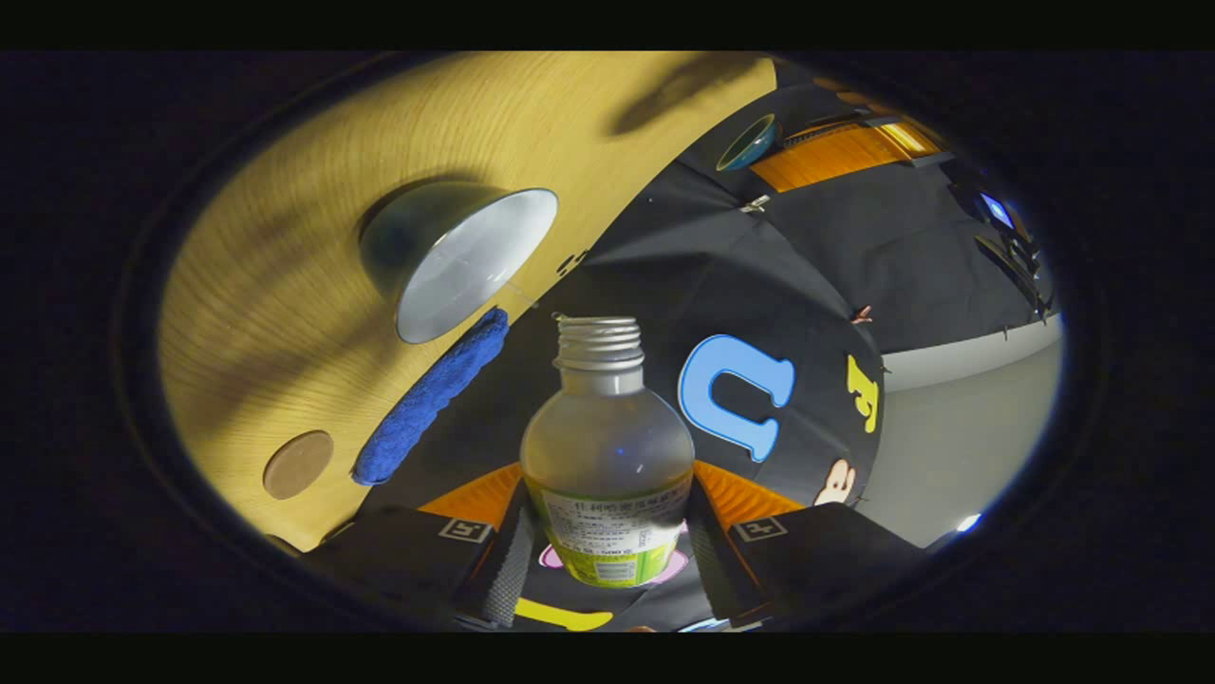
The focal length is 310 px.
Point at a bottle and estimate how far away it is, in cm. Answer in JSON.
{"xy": [605, 452], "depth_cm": 9.4}
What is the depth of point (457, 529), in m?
0.073
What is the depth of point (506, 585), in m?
0.067
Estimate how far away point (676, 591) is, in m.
0.401
